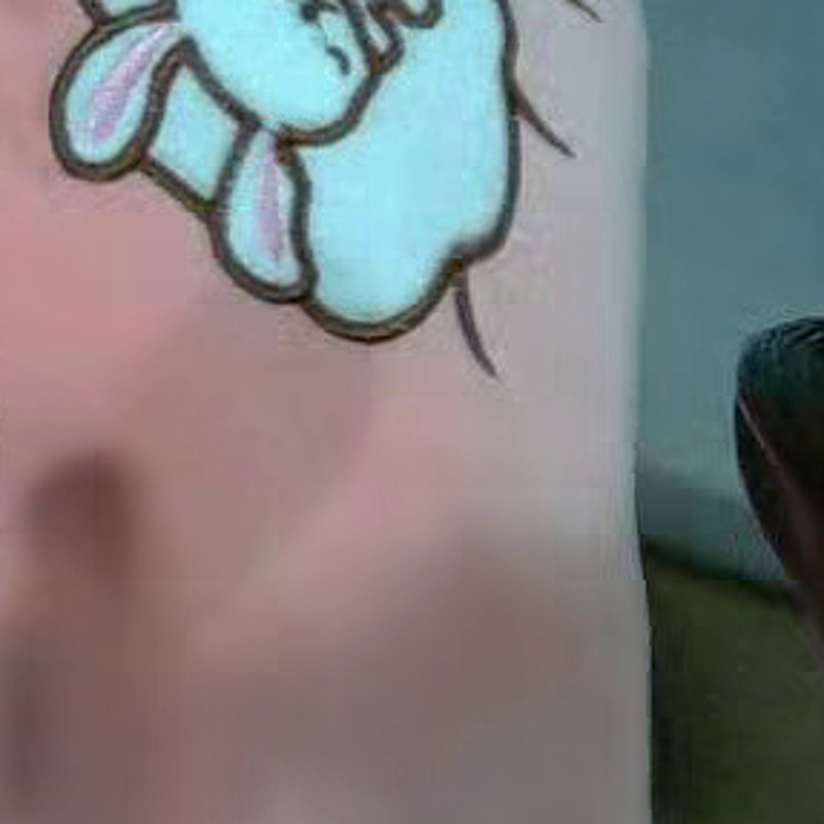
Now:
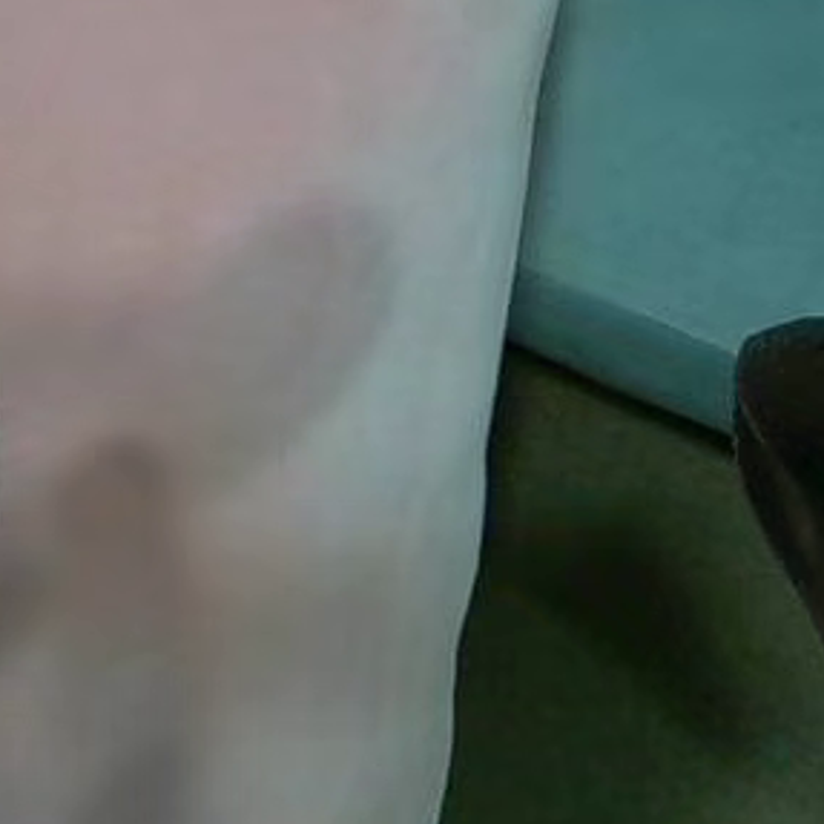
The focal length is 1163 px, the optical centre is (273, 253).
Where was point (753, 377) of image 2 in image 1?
on the gripper
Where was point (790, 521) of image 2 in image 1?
on the gripper
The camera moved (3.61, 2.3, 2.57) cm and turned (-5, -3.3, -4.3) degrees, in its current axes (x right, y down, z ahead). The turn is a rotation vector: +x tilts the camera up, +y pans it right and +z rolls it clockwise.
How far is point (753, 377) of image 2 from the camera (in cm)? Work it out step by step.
Match in image 1: it moves with the camera, so can't triangulate
Depth by eye ≈ 10.1 cm
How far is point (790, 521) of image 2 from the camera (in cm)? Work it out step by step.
Match in image 1: it moves with the camera, so can't triangulate
Depth by eye ≈ 9.5 cm
